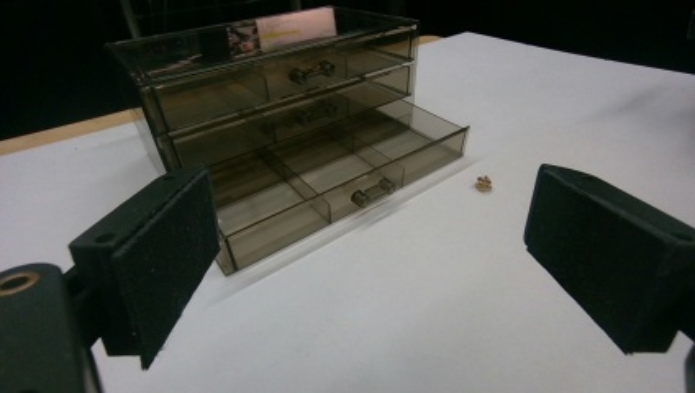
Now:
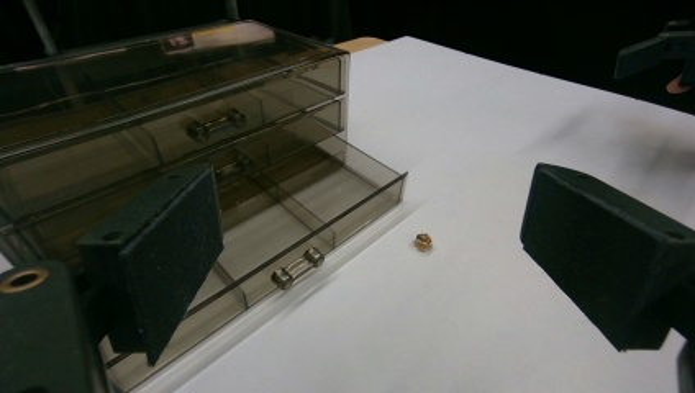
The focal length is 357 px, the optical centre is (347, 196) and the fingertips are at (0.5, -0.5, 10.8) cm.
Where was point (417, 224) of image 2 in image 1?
[478, 172]
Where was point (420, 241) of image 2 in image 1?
[480, 182]
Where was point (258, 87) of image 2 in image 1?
[344, 45]
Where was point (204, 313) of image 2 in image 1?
[296, 222]
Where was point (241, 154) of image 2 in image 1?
[327, 103]
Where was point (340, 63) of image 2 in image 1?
[411, 36]
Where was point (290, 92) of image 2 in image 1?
[367, 57]
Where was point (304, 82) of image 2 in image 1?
[378, 54]
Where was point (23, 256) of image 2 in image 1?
[174, 161]
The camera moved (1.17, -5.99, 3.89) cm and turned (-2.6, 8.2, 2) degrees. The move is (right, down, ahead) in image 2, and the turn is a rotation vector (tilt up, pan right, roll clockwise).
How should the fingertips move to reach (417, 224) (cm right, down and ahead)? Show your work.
Match in image 1: (478, 172)
Lens distortion: small
Without the rotation = (478, 172) rotated by (2.6, -8.2, -2) degrees = (422, 153)
Shift in y = 153 − 224 = -71 px
Pixels from centre = 153 − 196 = -43 px
Depth = (focal length × move down − pixels from centre × move ahead) / shift = (357 × (-5.99) − (-43) × 3.89) / (-71) = (-2138.43 − (-167.27)) / (-71) = -1971.16 / (-71) = 27.8 cm
Right of the camera = (x − centre x) × depth / focal length = (417 − 347) × 27.8 / 357 = 5.5 cm
Down from the camera = (y − centre y) × depth / focal length = (224 − 196) × 27.8 / 357 = 2.2 cm
Offset = (right, down, depth) − fingertips = (5.5, 2.2, 27.8) − (0.5, -0.5, 10.8) = (5.0, 2.7, 17.0) cm
Would the fingertips close on that exact spot? no
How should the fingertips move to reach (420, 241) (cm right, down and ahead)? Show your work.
Match in image 1: (480, 182)
Lens distortion: small
Without the rotation = (480, 182) rotated by (2.6, -8.2, -2) degrees = (424, 163)
Shift in y = 163 − 241 = -78 px
Pixels from centre = 163 − 196 = -33 px
Depth = (focal length × move down − pixels from centre × move ahead) / shift = (357 × (-5.99) − (-33) × 3.89) / (-78) = (-2138.43 − (-128.37)) / (-78) = -2010.06 / (-78) = 25.8 cm
Right of the camera = (x − centre x) × depth / focal length = (420 − 347) × 25.8 / 357 = 5.3 cm
Down from the camera = (y − centre y) × depth / focal length = (241 − 196) × 25.8 / 357 = 3.3 cm
Offset = (right, down, depth) − fingertips = (5.3, 3.3, 25.8) − (0.5, -0.5, 10.8) = (4.8, 3.8, 15.0) cm
Would the fingertips close on that exact spot? no
